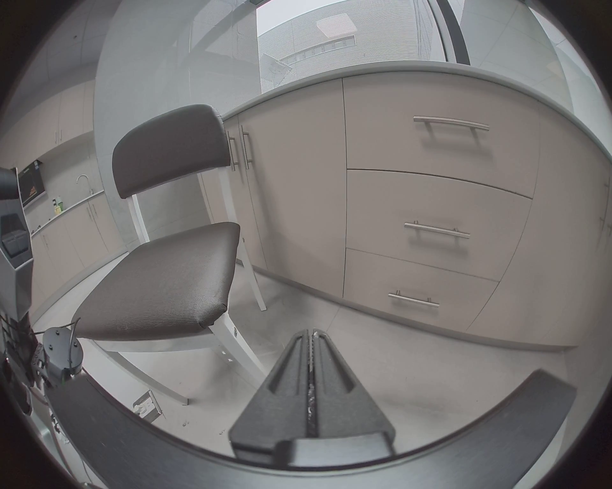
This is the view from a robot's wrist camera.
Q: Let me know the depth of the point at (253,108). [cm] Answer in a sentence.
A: The point at (253,108) has a depth from the camera of 41.5 cm.
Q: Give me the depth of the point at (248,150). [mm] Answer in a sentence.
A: The point at (248,150) has a depth from the camera of 503 mm.
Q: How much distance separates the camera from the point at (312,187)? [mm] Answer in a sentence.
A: In this image, the depth of the point at (312,187) is roughly 450 mm.
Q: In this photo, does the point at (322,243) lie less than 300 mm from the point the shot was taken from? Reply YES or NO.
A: NO
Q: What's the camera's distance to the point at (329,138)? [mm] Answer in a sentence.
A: The point at (329,138) lies at roughly 358 mm from the camera.
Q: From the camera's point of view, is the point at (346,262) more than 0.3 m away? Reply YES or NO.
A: YES
